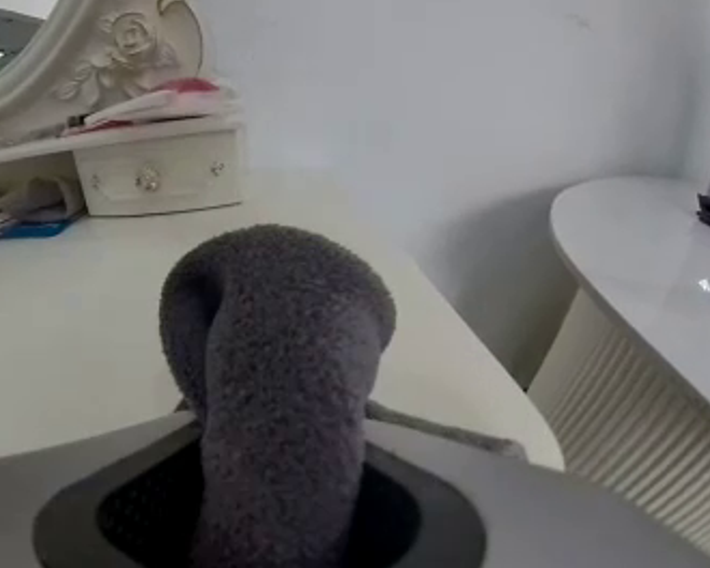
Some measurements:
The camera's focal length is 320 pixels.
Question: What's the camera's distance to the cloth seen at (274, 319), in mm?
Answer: 67 mm

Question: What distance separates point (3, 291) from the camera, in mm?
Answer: 155 mm

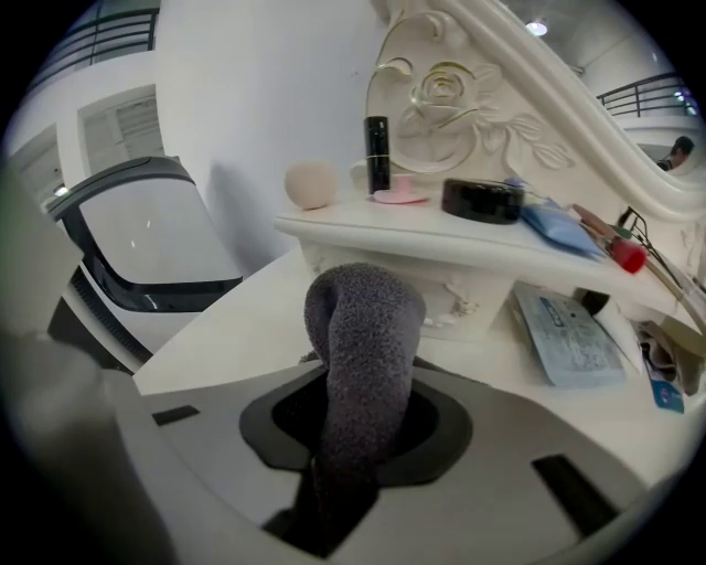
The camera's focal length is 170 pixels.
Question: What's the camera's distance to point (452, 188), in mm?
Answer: 77 mm

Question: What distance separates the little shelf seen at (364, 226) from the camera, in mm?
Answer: 80 mm

